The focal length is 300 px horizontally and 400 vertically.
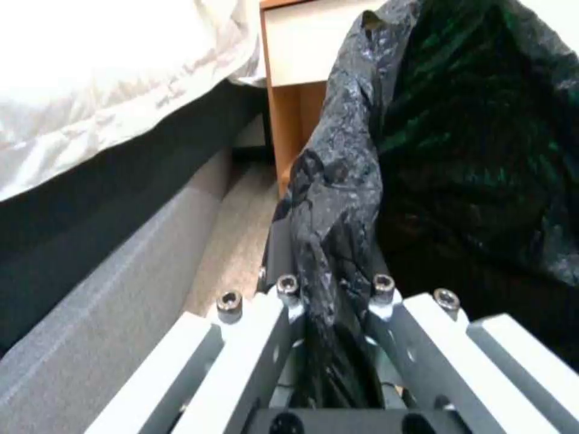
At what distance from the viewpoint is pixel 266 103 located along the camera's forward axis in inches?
44.25

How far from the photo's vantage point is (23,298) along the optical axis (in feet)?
1.122

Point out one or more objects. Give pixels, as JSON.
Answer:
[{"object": "black bag", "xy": [338, 199]}]

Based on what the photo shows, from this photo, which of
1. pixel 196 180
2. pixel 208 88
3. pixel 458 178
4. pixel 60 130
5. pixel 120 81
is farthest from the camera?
pixel 196 180

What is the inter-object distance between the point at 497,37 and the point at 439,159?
0.064 meters

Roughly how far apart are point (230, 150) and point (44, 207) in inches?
36.48

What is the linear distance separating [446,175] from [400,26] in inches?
3.91

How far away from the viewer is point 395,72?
0.146 m

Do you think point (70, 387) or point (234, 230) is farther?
point (234, 230)

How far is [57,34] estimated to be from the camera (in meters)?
0.311

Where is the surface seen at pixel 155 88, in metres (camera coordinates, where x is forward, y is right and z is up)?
(0.469, -0.213, 0.152)

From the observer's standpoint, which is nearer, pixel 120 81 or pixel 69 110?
pixel 69 110

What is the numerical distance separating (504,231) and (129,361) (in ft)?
1.652

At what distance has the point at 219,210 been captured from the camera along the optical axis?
987mm

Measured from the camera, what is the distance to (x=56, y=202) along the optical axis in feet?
1.204

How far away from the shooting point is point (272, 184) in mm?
1090

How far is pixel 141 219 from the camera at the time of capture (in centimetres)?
52.4

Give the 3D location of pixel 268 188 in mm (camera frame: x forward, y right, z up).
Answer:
(1069, -75, 73)
